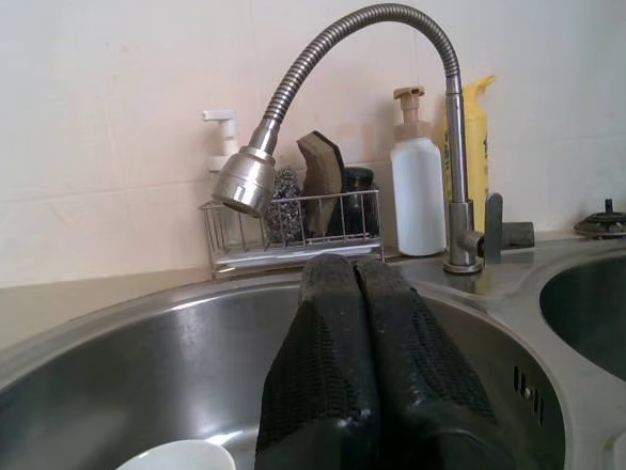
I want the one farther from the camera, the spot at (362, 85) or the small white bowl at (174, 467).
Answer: That's the spot at (362, 85).
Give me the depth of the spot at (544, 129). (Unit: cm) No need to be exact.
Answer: About 51 centimetres from the camera.
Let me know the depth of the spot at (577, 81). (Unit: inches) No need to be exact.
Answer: Its depth is about 20 inches.
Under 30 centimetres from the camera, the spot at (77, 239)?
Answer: No.
